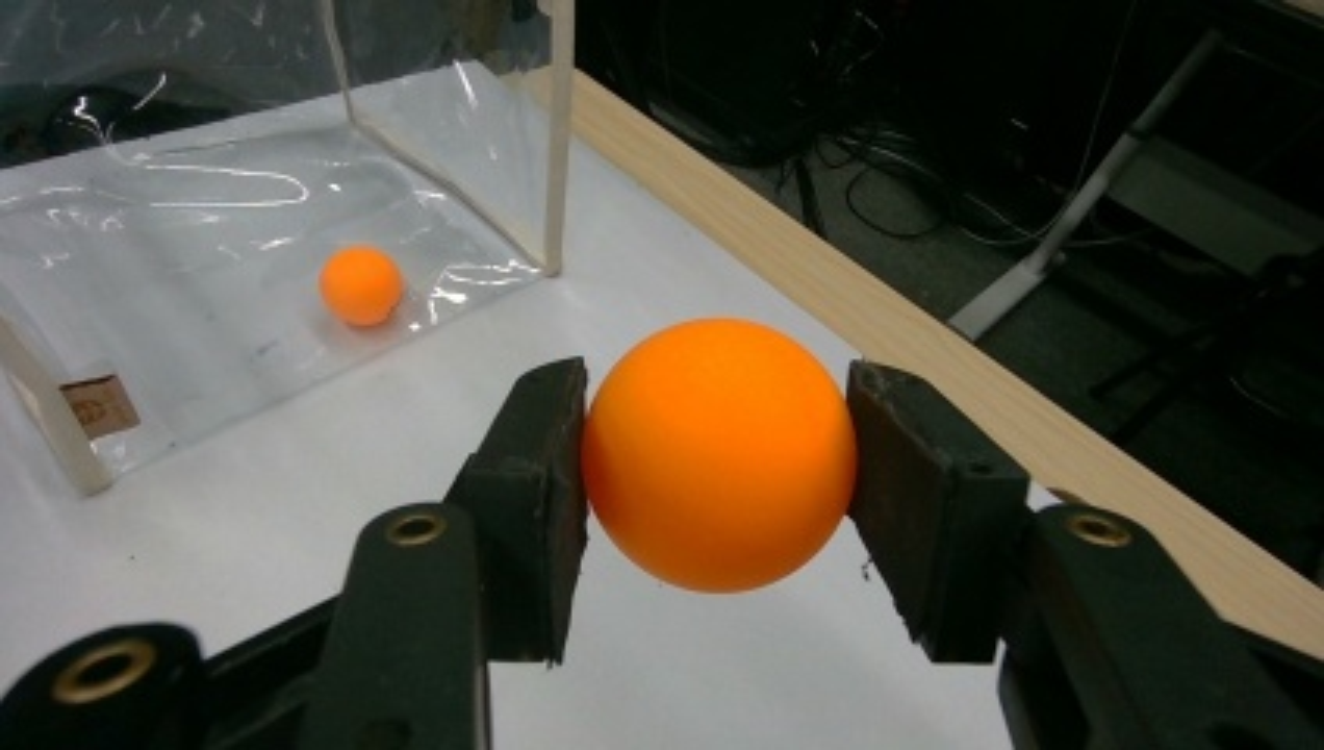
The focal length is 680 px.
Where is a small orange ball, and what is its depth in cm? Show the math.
Pixel: (360, 282)
Edges: (333, 257), (388, 312)
Span in pixels = sqrt((388 - 333)^2 + (312 - 257)^2) = 78 px
True span ≈ 3.7 cm
Distance from the camera = focal length * true span / span in pixels = 680 * 3.7 / 78 = 32.3 cm
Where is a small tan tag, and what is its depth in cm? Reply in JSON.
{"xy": [98, 398], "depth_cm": 25.7}
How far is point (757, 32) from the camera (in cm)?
150.4
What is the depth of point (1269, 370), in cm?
84.3
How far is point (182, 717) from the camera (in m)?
0.053
